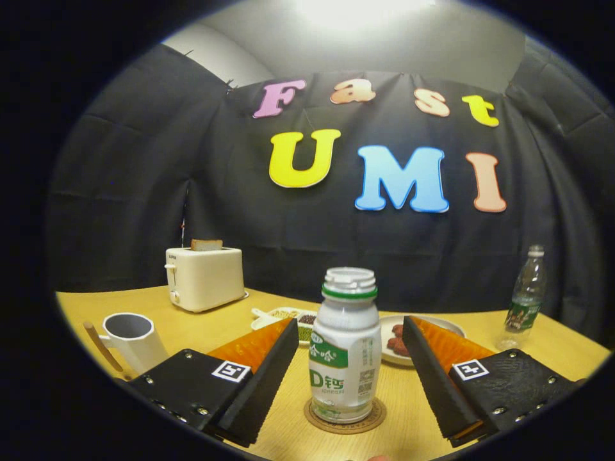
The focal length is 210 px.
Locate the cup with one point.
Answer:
(130, 339)

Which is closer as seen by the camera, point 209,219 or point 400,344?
point 400,344

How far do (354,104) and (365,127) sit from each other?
0.19m

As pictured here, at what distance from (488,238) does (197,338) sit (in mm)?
960

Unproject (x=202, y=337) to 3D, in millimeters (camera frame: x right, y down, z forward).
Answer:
(-225, 233, 330)

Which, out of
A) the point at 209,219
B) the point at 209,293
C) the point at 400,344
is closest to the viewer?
the point at 400,344

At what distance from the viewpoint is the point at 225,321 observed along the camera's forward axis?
42.3cm

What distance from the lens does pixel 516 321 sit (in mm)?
180

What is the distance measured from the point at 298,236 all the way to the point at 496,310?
0.92m

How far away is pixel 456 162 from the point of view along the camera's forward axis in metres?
0.65

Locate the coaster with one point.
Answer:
[346, 428]

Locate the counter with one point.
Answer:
[553, 339]

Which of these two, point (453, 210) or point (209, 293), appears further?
point (453, 210)

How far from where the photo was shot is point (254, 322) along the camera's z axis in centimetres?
40.0

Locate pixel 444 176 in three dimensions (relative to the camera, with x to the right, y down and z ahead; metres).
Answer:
(0.516, -0.253, 0.665)

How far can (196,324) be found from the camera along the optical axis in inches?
14.97

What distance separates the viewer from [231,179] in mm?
1085

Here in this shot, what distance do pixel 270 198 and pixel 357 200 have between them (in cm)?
40.6

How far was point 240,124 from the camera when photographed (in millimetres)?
1136

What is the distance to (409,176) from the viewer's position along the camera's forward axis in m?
0.72
